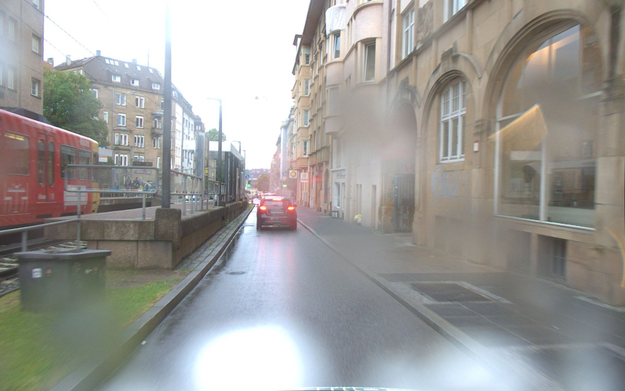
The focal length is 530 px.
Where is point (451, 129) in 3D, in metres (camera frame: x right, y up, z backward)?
(3.54, 1.59, -13.91)

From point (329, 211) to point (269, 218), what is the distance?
1564cm

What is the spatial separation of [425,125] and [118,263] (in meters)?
9.65

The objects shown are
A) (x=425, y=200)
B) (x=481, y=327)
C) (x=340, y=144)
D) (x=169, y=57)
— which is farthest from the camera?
(x=340, y=144)

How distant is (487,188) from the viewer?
1117cm

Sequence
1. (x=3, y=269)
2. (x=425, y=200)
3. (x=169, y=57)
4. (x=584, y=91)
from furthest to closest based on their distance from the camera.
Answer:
(x=425, y=200), (x=3, y=269), (x=169, y=57), (x=584, y=91)

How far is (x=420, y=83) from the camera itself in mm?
16352

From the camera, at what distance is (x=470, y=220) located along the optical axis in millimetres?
12240

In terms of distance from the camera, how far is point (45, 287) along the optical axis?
20.5ft

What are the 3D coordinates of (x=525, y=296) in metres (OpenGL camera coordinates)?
(3.09, -1.47, -7.80)

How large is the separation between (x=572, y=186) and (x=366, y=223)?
1432cm

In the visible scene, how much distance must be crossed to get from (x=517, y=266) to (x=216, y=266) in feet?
20.8

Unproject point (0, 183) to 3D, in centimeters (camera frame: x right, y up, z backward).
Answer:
(-822, 22, -1361)

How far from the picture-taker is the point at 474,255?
11499 millimetres

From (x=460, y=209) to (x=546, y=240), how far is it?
4.04m

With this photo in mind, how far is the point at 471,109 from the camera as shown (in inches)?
484

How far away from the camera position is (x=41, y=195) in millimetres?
16119

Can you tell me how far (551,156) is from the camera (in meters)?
9.28

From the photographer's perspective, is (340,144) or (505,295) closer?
(505,295)

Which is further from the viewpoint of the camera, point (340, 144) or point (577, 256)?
point (340, 144)

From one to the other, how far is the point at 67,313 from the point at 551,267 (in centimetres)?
732

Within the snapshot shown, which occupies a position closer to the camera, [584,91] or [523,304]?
[523,304]

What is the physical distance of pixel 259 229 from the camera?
22.3 meters
